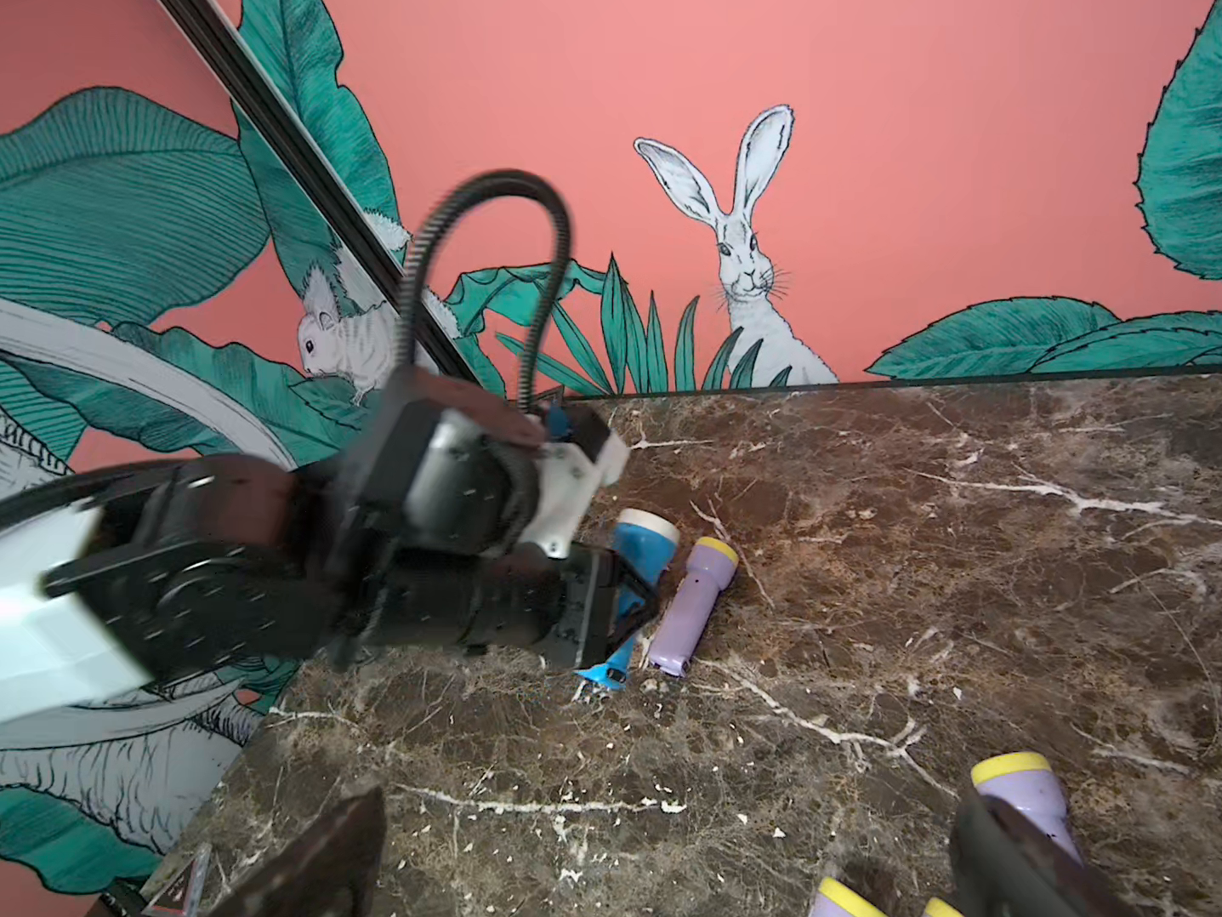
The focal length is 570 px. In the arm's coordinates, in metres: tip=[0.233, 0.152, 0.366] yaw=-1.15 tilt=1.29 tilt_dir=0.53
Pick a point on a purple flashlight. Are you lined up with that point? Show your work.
Purple flashlight: pixel (692, 603)
Where the gripper would land if lowered straight down: below the picture
Offset right in the picture ≈ -0.096 m
Offset up in the picture ≈ 0.278 m
Picture right, in the arm's axes = (cos(yaw), sin(yaw)) = (cos(-1.15), sin(-1.15)) = (0.408, -0.913)
Picture up, in the arm's axes = (-sin(yaw), cos(yaw)) = (0.913, 0.408)
Move = offset right · picture right + offset up · picture up = -0.096 · (0.408, -0.913) + 0.278 · (0.913, 0.408) = (0.215, 0.201) m
New position = tip + move = (0.233, 0.152) + (0.215, 0.201) = (0.448, 0.353) m
Length of the move = √(0.215² + 0.201²) = 0.294 m
Lined up (within 0.02 m)? 0.294 ≥ 0.02, so no
